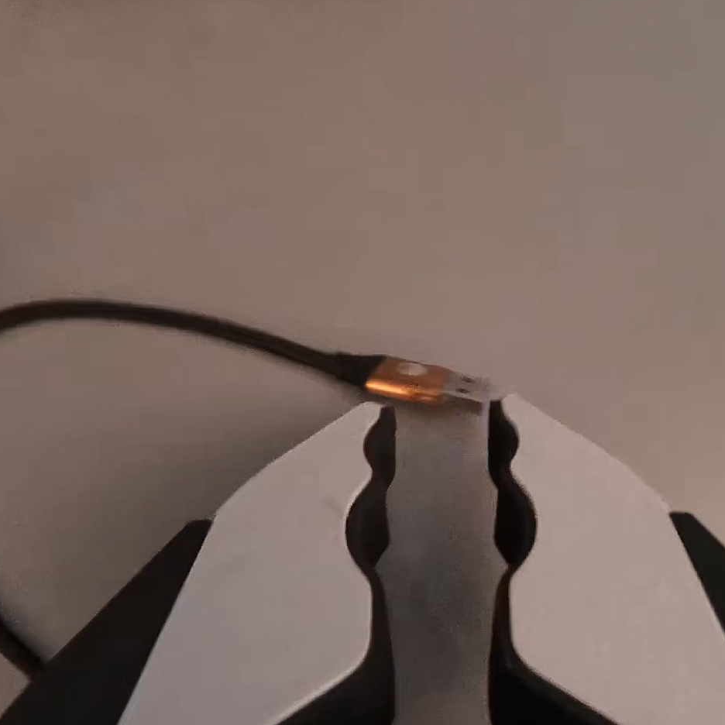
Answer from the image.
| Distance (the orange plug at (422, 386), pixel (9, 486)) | 11 centimetres |
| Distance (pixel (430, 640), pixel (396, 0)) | 19 centimetres |
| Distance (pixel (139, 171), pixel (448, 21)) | 10 centimetres |
